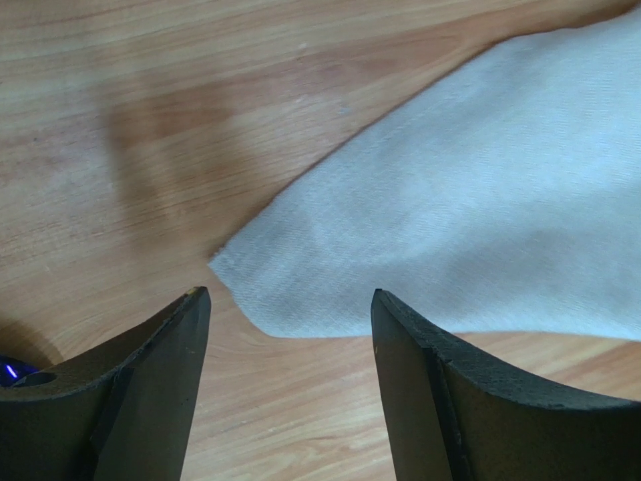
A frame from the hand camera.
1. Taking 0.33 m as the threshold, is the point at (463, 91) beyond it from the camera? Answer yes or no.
no
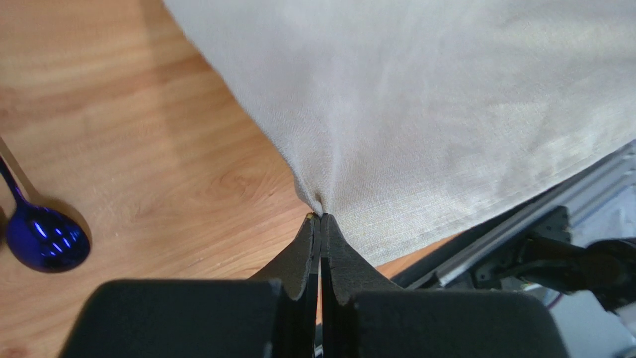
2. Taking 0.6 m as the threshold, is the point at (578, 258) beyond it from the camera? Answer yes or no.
no
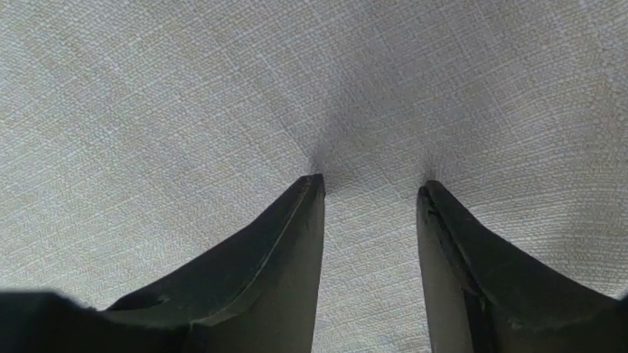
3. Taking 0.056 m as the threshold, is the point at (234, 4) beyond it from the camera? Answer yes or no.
yes
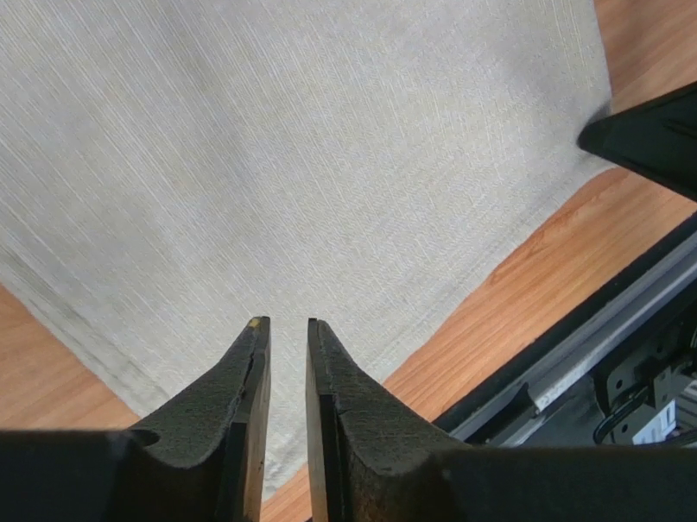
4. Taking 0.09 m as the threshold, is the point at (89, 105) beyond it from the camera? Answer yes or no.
yes
